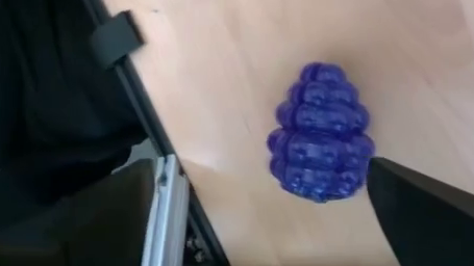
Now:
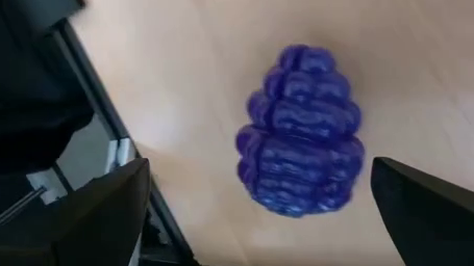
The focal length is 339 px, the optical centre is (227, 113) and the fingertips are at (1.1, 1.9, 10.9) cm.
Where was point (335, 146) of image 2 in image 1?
[349, 139]
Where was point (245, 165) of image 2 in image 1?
[275, 160]
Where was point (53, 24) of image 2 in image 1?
[117, 59]
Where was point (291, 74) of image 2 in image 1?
[309, 83]
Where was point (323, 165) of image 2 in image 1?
[339, 154]
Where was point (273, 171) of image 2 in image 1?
[298, 160]
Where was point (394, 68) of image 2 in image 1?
[393, 77]
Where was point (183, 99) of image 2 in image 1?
[223, 116]
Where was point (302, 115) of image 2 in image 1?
[320, 115]
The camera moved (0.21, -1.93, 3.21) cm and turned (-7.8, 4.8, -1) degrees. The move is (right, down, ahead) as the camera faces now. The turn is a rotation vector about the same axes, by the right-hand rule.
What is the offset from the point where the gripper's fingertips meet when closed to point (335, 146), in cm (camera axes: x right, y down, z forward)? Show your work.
Match in image 1: (349, 139)
Lens distortion: small
Without the rotation = (349, 139) rotated by (7.8, -4.8, 1) degrees = (318, 95)
Disparity in y = 95 - 146 = -51 px
Pixels from centre = 95 - 113 = -18 px
Depth = (focal length · move down - pixels from centre · move ahead) / disparity = (339 · (-1.93) - (-18) · 3.21) / (-51) = (-654.27 - (-57.78)) / (-51) = -596.49 / (-51) = 11.7 cm
Right of the camera = (x - centre x) · depth / focal length = (335 - 227) · 11.7 / 339 = 3.7 cm
Down from the camera = (y - centre y) · depth / focal length = (146 - 113) · 11.7 / 339 = 1.1 cm
From the fingertips = (right, down, depth) - fingertips = (3.7, 1.1, 11.7) - (1.1, 1.9, 10.9) = (2.6, -0.8, 0.8) cm
Between the fingers? maybe
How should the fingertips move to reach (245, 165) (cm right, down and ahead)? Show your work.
Match in image 1: (275, 160)
Lens distortion: small
Without the rotation = (275, 160) rotated by (7.8, -4.8, 1) degrees = (246, 114)
Disparity in y = 114 - 165 = -51 px
Pixels from centre = 114 - 113 = 1 px
Depth = (focal length · move down - pixels from centre · move ahead) / disparity = (339 · (-1.93) - 1 · 3.21) / (-51) = (-654.27 - 3.21) / (-51) = -657.48 / (-51) = 12.9 cm
Right of the camera = (x - centre x) · depth / focal length = (245 - 227) · 12.9 / 339 = 0.7 cm
Down from the camera = (y - centre y) · depth / focal length = (165 - 113) · 12.9 / 339 = 2.0 cm
From the fingertips = (right, down, depth) - fingertips = (0.7, 2.0, 12.9) - (1.1, 1.9, 10.9) = (-0.4, 0.1, 2.0) cm
Between the fingers? no
